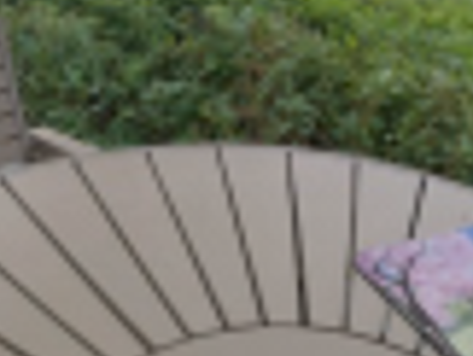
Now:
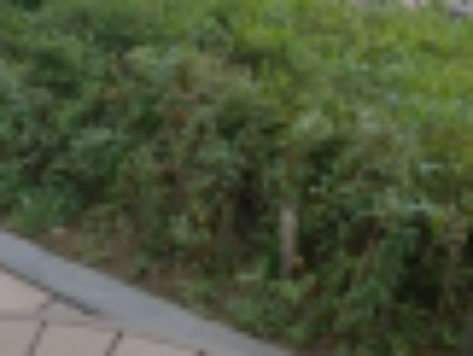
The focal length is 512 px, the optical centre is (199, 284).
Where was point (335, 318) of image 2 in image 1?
hidden
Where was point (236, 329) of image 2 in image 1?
hidden
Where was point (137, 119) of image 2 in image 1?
[210, 72]
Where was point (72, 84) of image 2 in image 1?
[137, 41]
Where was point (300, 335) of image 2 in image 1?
hidden
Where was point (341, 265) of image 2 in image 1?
hidden
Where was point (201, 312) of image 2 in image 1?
hidden
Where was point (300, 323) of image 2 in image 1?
hidden
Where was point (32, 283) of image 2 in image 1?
hidden
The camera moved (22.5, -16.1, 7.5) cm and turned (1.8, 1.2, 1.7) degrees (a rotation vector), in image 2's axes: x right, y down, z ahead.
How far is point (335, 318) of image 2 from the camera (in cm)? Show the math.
Match in image 1: hidden, so can't triangulate
Depth by eye ~ 153.0 cm
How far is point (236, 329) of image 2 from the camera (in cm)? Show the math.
Match in image 1: hidden, so can't triangulate
Depth by eye ~ 165.0 cm
